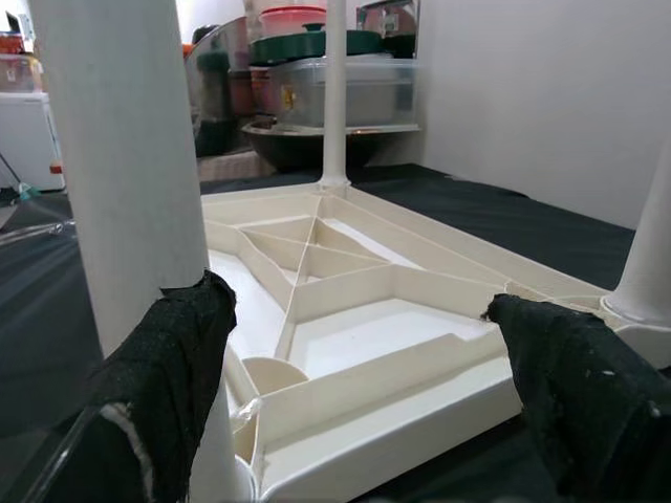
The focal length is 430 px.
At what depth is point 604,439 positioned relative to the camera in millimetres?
66

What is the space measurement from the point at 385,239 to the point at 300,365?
0.256 meters

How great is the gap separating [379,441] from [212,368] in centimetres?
12.3

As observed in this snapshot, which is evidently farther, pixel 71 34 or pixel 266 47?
pixel 266 47

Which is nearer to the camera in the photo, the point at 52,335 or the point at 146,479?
the point at 146,479

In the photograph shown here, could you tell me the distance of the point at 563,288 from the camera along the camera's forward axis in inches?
13.25

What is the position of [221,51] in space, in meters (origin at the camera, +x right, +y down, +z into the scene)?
(-0.312, -0.527, 1.129)

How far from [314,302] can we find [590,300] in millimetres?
212

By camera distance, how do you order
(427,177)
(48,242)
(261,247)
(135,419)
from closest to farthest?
(135,419), (261,247), (48,242), (427,177)

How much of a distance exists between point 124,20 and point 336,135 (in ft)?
1.992

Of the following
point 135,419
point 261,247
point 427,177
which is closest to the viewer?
point 135,419

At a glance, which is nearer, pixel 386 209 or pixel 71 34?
pixel 71 34

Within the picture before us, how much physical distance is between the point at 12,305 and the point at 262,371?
29.1cm

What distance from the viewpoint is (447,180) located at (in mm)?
893

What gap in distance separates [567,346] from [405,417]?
0.143m

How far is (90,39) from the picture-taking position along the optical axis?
10.5cm

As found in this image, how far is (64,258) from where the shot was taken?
19.00 inches

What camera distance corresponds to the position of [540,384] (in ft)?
0.273

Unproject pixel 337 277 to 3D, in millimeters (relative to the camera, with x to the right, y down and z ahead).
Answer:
(-2, 23, 362)

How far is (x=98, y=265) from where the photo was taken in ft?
0.403

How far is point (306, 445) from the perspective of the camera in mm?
203

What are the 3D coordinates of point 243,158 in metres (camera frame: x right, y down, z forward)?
(-0.265, -0.255, 1.186)

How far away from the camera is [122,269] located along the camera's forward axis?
0.398ft
